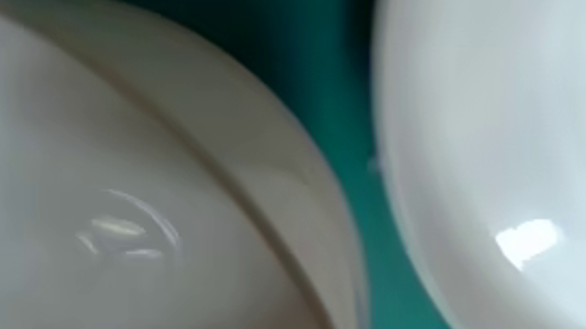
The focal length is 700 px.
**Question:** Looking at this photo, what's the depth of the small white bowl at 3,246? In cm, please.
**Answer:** 13.8

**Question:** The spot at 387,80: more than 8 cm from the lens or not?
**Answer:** yes

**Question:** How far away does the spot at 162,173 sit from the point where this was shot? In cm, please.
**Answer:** 13.2

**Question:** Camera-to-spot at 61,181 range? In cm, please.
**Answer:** 13.3

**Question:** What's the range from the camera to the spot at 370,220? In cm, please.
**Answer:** 14.8

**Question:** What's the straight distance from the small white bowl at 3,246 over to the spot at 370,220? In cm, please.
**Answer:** 7.2

